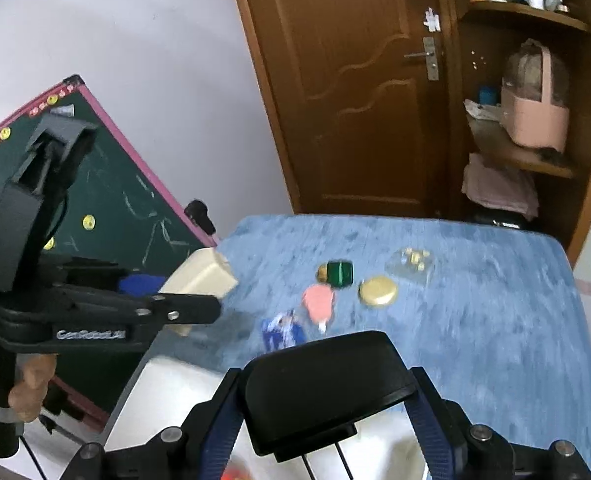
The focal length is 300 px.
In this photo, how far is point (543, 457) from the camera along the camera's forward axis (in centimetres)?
4.5

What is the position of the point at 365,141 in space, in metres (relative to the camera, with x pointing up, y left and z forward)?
(0.473, -0.311, 1.352)

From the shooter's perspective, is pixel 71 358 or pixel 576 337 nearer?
pixel 576 337

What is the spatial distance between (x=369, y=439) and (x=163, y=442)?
0.26 metres

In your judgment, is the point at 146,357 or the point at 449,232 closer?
the point at 146,357

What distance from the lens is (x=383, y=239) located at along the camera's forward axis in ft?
1.68

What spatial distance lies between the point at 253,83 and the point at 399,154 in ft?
2.51

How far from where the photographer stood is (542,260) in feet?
1.23

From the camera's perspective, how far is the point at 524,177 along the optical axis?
89.7cm

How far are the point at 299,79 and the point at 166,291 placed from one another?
1.34m

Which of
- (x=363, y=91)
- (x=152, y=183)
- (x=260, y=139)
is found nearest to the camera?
(x=152, y=183)

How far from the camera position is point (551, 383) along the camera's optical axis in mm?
229

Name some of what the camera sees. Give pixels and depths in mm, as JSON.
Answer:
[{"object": "black plug adapter", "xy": [323, 390], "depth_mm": 87}, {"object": "white bin", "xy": [175, 385], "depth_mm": 331}]

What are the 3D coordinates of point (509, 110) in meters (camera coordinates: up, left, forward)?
(0.419, -0.602, 0.676)

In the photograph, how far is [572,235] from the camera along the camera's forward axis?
0.56 m

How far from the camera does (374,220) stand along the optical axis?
0.56m

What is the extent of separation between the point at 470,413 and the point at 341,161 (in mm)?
1360

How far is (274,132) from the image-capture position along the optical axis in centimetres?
150.3
